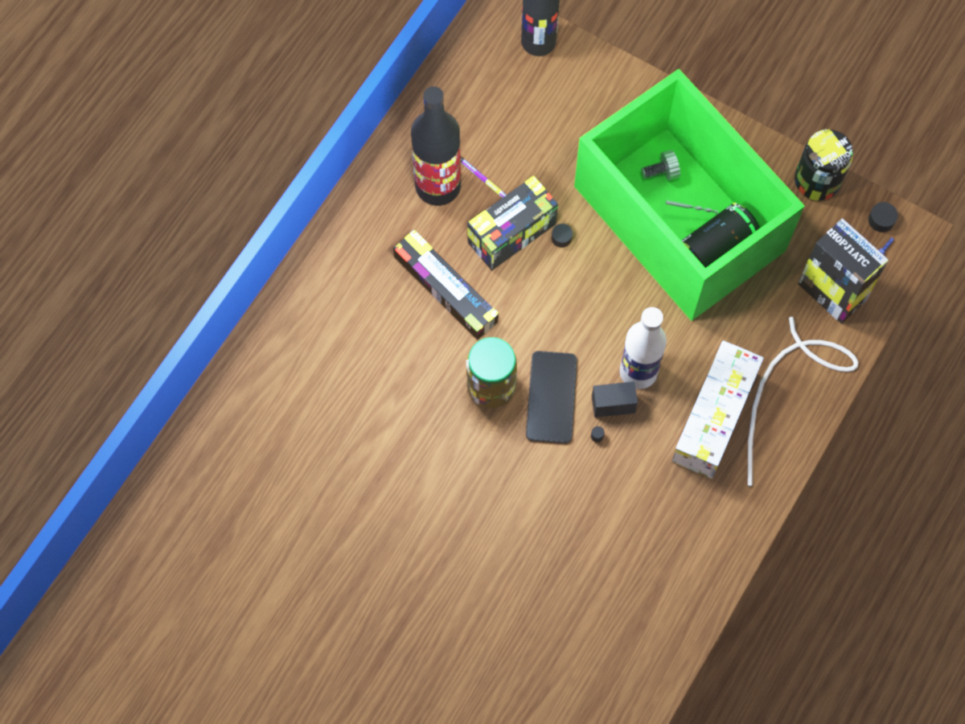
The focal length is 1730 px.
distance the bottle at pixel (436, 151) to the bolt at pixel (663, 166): 0.40m
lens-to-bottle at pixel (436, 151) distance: 2.65m
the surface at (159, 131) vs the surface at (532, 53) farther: the surface at (159, 131)
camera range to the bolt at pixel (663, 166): 2.82m
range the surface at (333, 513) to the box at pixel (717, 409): 0.61m
